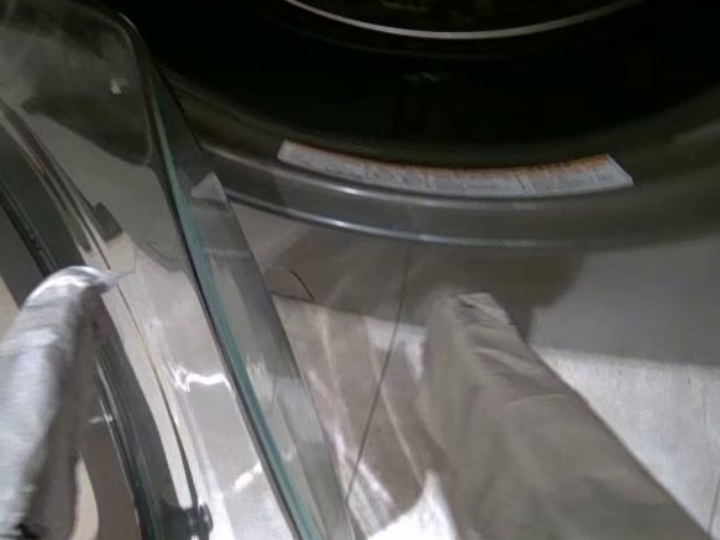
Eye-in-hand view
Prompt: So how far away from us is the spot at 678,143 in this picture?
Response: 20.1 inches

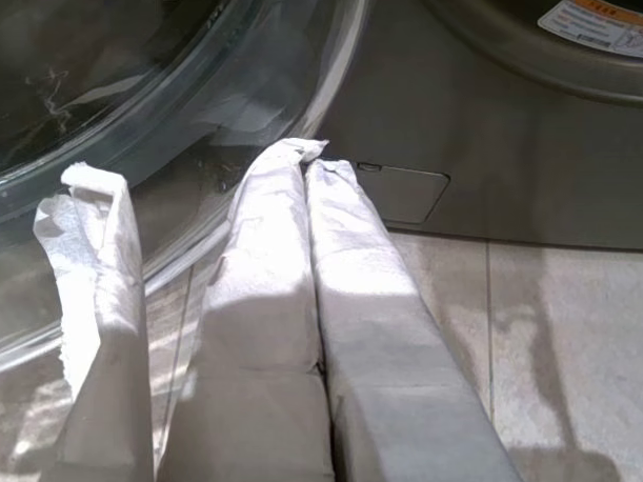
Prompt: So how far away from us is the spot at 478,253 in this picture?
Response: 32.3 inches

